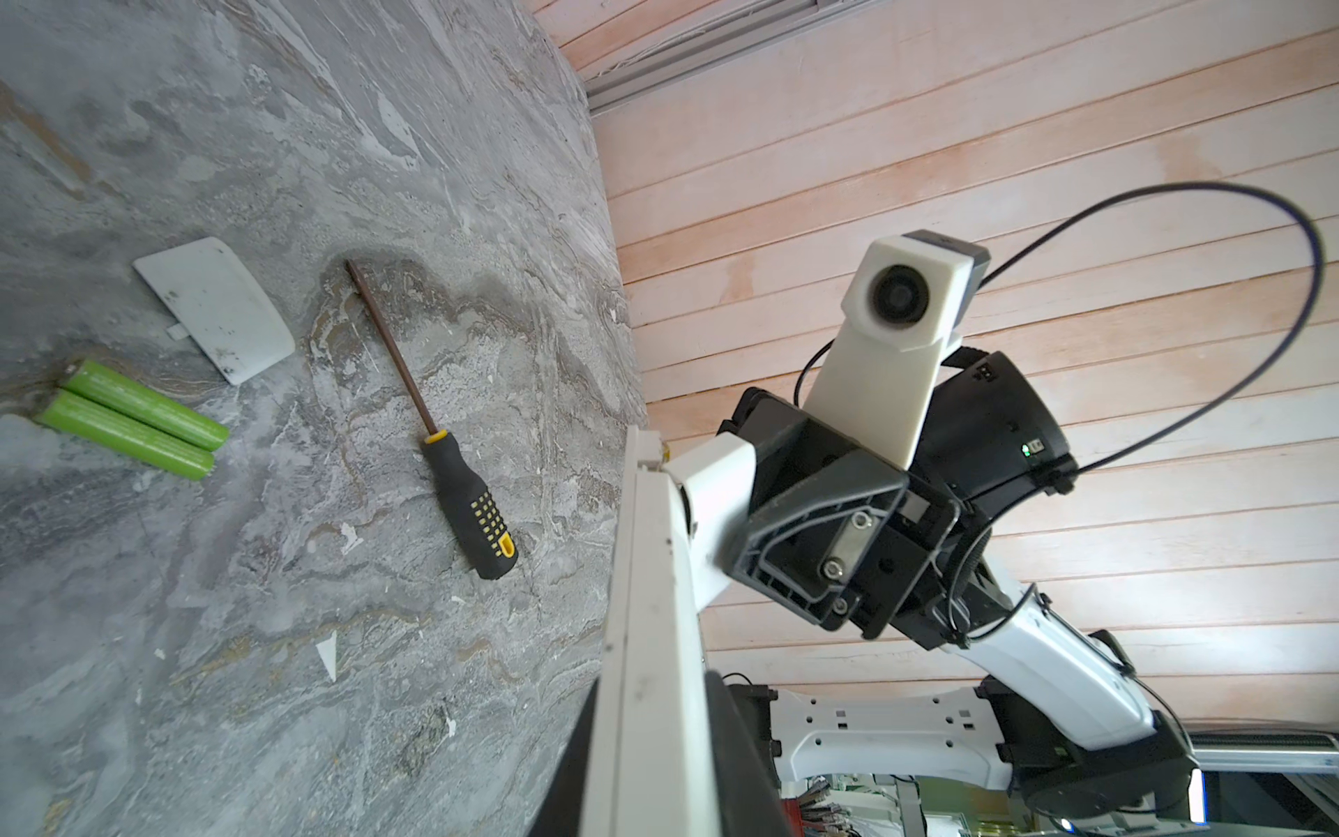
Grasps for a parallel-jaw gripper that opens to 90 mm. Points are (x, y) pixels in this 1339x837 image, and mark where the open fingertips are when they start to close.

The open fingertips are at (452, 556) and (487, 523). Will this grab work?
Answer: Yes

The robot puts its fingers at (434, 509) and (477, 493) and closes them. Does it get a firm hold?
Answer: Yes

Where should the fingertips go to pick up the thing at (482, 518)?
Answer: [[407, 450], [447, 427]]

